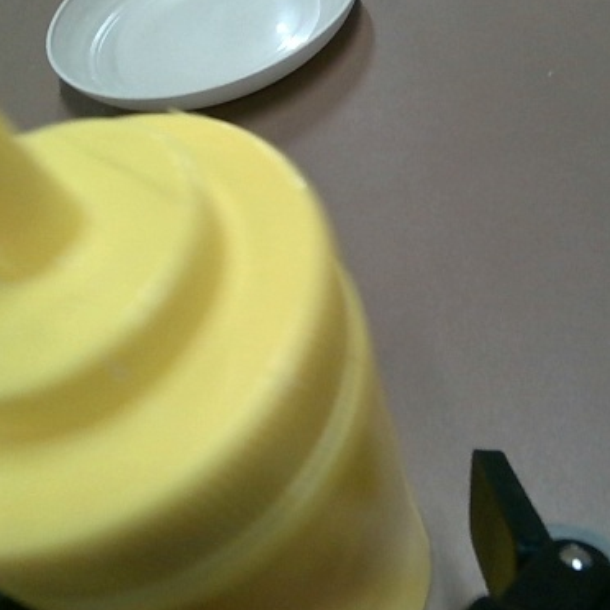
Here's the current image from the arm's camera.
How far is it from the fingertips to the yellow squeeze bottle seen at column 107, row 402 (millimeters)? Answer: Approx. 108 mm
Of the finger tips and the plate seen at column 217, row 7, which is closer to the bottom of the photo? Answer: The finger tips
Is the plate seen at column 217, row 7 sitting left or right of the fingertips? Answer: Left
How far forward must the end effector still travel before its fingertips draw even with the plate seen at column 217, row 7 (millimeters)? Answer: Approx. 269 mm
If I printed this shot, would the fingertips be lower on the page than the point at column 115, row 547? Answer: No
